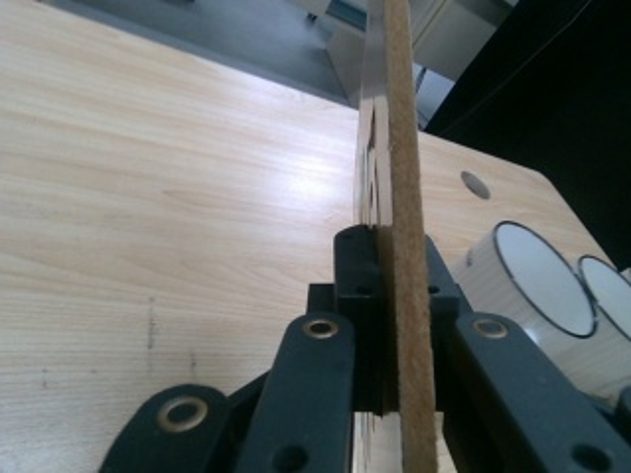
Q1. Depth comparison between point (156, 95) and point (160, 353): which is farther?
A1. Point (156, 95)

Q2. what depth is point (271, 306) at
A2. Around 0.267 m

Q3. What's the distance between point (170, 174) and point (517, 257)?
A3. Around 0.251 m

